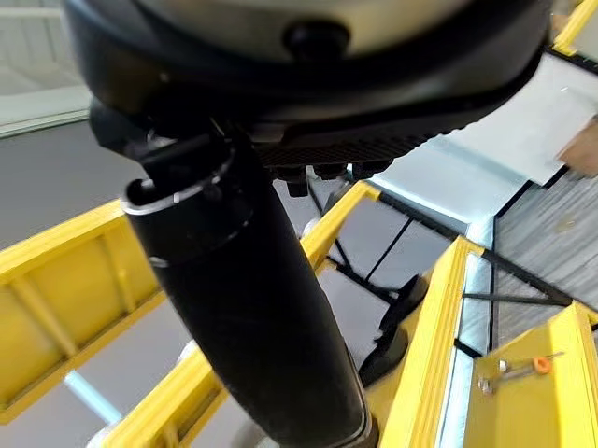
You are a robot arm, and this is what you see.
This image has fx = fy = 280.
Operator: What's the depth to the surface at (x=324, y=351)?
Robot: Looks like 7.3 centimetres.
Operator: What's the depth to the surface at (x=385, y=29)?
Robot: Looks like 4.2 centimetres.
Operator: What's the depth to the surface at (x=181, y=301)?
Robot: Looks like 6.3 centimetres.
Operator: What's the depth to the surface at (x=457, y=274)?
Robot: Looks like 73.3 centimetres.
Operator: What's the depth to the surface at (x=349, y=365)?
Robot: Looks like 8.8 centimetres.
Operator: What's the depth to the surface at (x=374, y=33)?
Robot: Looks like 4.2 centimetres.
